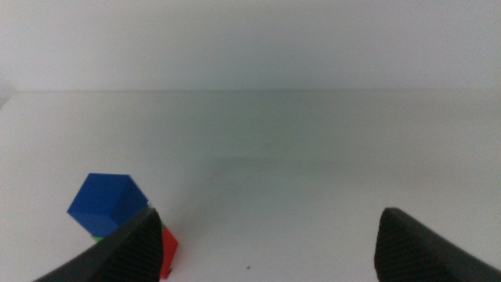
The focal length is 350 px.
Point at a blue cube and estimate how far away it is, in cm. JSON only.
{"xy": [109, 201], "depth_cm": 35.6}
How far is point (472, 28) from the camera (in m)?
0.516
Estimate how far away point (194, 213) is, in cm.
51.2
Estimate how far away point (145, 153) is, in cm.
60.1
